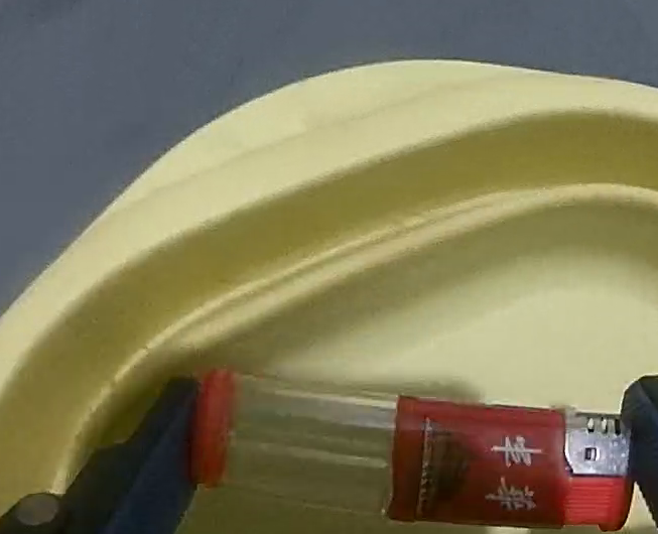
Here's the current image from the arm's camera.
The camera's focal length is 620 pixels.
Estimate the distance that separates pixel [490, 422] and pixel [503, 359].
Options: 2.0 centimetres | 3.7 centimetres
3.7 centimetres

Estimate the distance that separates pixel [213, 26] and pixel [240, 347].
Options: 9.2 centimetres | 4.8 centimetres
9.2 centimetres

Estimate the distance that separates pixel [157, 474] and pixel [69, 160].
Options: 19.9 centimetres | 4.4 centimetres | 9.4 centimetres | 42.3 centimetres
9.4 centimetres

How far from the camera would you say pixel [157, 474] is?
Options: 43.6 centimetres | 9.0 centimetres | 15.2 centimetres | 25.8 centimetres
9.0 centimetres

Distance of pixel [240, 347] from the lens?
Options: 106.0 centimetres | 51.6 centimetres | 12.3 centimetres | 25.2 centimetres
12.3 centimetres

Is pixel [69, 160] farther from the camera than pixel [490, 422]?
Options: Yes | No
Yes

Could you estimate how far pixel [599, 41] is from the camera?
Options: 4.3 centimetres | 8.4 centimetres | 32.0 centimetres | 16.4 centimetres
16.4 centimetres

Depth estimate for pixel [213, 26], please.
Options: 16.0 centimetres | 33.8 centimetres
16.0 centimetres

